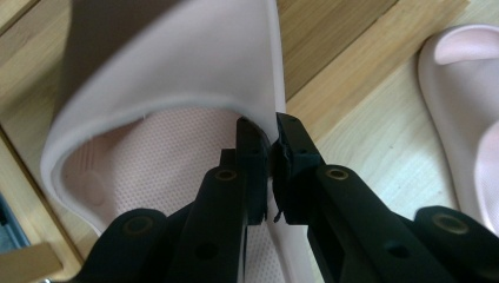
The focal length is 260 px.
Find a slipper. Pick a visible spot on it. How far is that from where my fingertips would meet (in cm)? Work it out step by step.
Where the fingertips would meet: pixel (260, 130), depth ≈ 10.8 cm
Slipper: pixel (459, 53), depth ≈ 29.9 cm
Forward = object depth - fingertip depth = 29.9 - 10.8 = 19.1 cm
Right of the fingertips ≈ 24.3 cm
Down from the fingertips ≈ -9.9 cm
Straight-line distance = √(forward² + right² + down²) = √(19.1² + 24.3² + (-9.9)²) = 32.5 cm
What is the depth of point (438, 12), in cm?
32.9
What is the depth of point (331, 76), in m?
0.333
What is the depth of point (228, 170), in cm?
8.3
